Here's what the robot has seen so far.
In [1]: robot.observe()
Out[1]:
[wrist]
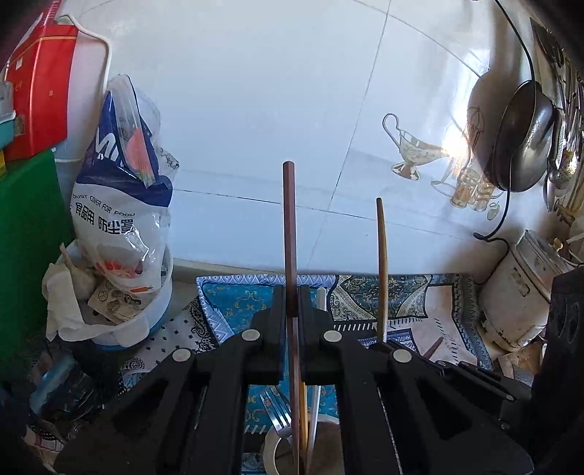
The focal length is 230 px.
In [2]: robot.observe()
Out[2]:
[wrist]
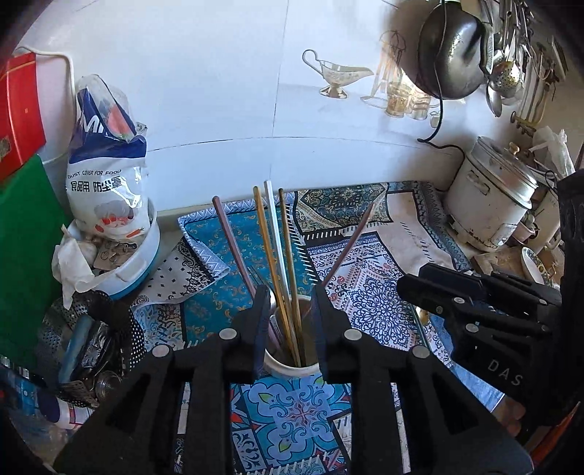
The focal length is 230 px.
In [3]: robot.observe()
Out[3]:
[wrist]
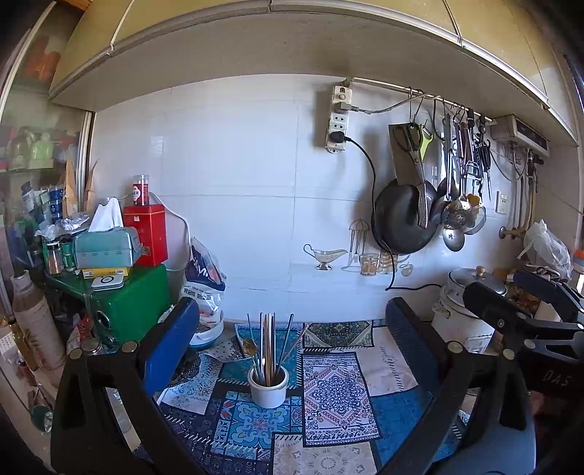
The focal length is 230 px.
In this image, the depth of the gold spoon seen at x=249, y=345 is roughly 25.1 inches.
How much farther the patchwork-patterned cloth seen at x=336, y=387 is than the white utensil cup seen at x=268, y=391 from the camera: 3.9 inches.
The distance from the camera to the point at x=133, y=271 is 21.8 inches.
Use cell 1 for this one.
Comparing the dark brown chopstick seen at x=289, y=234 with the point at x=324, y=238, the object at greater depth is the point at x=324, y=238.
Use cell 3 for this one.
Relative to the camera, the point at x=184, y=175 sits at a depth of 25.1 inches.
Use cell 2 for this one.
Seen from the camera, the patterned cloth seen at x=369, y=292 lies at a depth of 14.6 inches.
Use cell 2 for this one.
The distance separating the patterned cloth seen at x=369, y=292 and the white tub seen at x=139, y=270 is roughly 14.4 inches.
